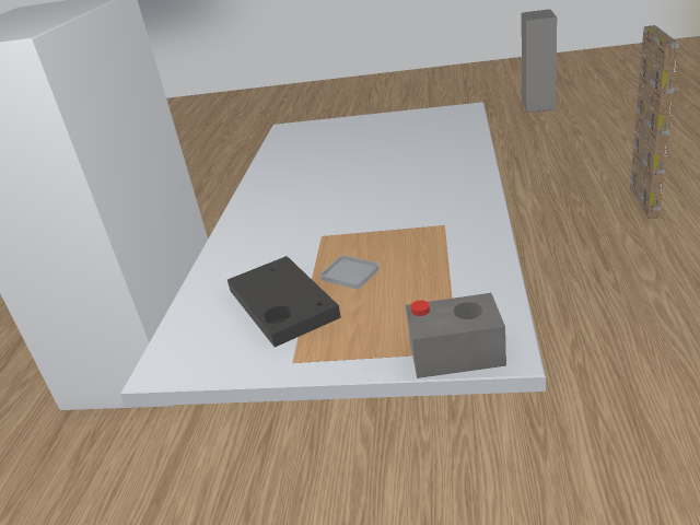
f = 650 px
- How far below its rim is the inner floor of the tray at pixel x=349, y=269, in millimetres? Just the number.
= 8
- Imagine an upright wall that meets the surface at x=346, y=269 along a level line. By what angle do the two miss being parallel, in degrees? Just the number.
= 90
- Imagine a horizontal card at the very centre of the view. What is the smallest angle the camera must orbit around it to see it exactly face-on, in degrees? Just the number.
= 59
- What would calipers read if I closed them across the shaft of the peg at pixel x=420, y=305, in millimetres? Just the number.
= 26
